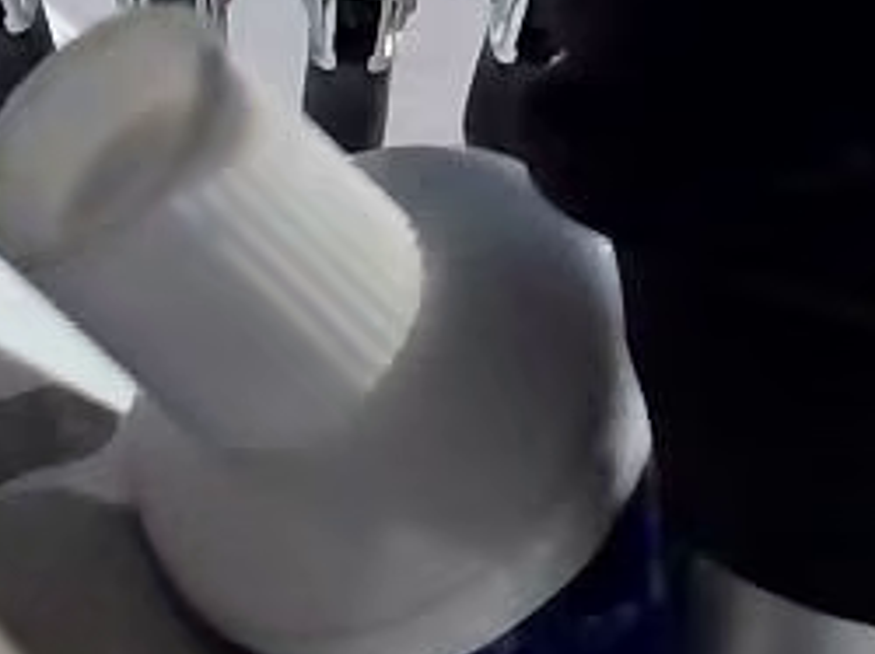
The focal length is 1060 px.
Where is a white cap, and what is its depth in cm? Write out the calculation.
Position in the image: (148, 190)
Edges: (35, 72), (369, 391)
Apparent span = √((369 - 35)² + (391 - 72)²) = 462 px
True span ≈ 3.6 cm
Depth = focal length · true span / apparent span = 1060 · 3.6 / 462 = 8.3 cm
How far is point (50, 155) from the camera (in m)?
0.08
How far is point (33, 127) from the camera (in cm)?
8.0
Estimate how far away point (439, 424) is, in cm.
8.6
